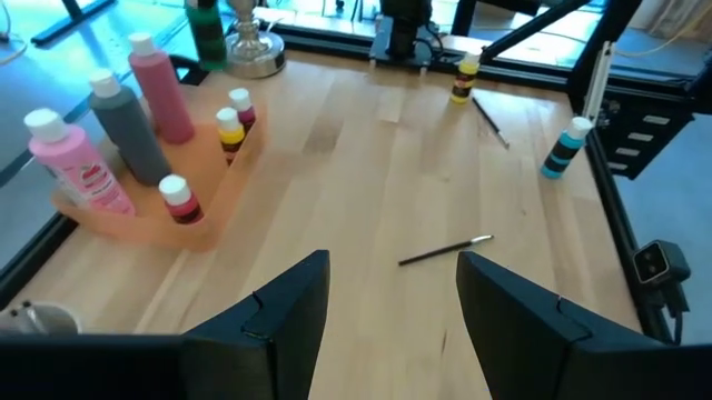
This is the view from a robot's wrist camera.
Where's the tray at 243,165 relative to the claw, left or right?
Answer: left
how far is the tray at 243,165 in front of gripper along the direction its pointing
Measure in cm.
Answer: 38.8 centimeters
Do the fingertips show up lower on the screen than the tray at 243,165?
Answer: yes
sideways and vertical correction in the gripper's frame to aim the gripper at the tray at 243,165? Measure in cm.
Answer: left by 17.2 centimeters / down by 6.4 centimeters
